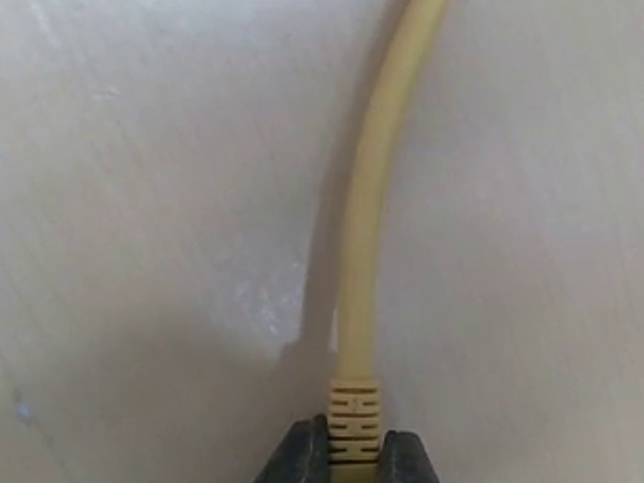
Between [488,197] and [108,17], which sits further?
[488,197]

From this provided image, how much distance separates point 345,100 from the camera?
14.3 centimetres

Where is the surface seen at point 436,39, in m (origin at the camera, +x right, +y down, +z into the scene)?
(0.019, -0.034, 0.143)

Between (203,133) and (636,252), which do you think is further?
(636,252)

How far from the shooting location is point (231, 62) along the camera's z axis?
0.136m

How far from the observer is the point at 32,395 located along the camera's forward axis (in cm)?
13.3

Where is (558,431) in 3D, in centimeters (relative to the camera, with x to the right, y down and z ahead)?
(4.9, 4.0, 16.6)

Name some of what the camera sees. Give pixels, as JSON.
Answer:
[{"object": "yellow cable", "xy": [387, 152]}]

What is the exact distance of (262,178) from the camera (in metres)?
0.140

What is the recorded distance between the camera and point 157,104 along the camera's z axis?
0.134m

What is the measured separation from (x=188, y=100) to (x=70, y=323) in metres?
0.040

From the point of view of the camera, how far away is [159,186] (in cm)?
13.5

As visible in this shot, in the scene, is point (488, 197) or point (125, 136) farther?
point (488, 197)

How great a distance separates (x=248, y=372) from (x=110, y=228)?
33 millimetres

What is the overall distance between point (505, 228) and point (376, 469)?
54 mm

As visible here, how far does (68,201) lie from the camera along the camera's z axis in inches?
5.17

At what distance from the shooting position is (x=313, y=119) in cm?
14.1
